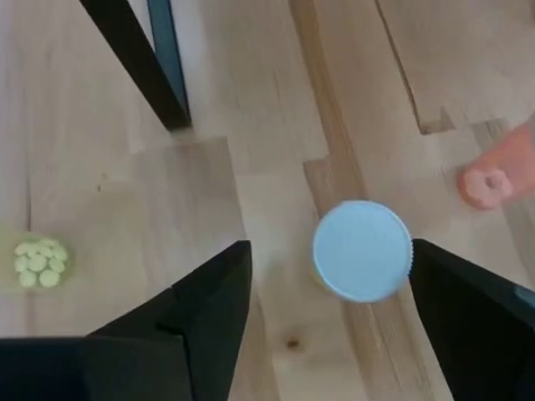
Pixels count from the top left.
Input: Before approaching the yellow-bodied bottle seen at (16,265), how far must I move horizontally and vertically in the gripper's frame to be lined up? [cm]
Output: Left 12.5 centimetres, then down 2.0 centimetres
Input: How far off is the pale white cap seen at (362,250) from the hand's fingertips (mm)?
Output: Around 21 millimetres
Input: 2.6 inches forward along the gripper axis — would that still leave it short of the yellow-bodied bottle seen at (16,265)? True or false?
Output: False
